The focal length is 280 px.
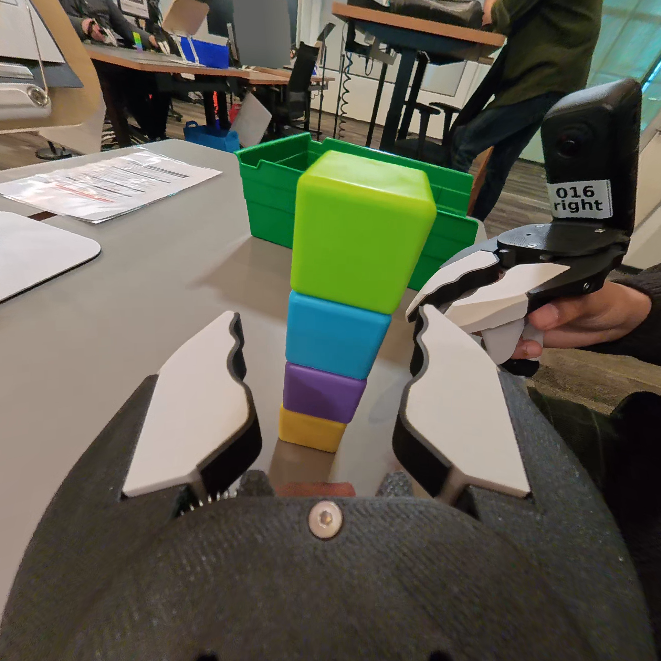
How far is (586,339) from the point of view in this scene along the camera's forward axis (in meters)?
0.235

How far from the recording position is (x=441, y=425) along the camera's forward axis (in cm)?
7.1

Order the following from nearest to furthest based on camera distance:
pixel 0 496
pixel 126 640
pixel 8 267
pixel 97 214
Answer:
pixel 126 640 → pixel 0 496 → pixel 8 267 → pixel 97 214

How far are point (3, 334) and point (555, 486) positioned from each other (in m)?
0.347

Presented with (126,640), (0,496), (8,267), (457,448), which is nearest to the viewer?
(126,640)

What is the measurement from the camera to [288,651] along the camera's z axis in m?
0.037

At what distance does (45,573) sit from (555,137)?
28.9cm

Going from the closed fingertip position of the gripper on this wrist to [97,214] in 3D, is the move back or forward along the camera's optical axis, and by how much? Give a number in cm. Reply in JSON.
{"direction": "forward", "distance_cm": 22.1}

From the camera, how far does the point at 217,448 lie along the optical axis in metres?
0.066

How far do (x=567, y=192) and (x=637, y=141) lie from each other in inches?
1.56

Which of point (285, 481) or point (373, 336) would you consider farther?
point (285, 481)

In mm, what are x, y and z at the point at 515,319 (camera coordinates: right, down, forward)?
(122, -7, 183)

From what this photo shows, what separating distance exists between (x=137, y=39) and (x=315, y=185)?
3204 mm

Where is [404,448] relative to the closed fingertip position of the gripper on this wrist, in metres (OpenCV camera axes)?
(0.021, 0.041, -0.071)

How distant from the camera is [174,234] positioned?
366 mm

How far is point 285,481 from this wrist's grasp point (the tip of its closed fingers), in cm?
11.3

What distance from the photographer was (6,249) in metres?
0.286

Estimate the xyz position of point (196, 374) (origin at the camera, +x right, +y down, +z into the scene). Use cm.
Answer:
(-4.2, 1.4, 8.7)

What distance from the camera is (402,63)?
4.329 ft

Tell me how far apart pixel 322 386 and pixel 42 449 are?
6.94 inches

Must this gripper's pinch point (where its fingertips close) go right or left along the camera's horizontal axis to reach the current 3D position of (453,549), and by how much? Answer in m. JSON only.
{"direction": "right", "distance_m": 0.022}

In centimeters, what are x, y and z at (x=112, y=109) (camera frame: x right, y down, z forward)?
(-145.0, -146.4, 184.1)

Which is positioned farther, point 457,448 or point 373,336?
point 373,336

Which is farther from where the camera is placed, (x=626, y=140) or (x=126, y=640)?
(x=626, y=140)

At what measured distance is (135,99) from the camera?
2.142 meters

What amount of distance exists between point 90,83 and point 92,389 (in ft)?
0.893

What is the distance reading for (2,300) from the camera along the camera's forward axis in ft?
0.798
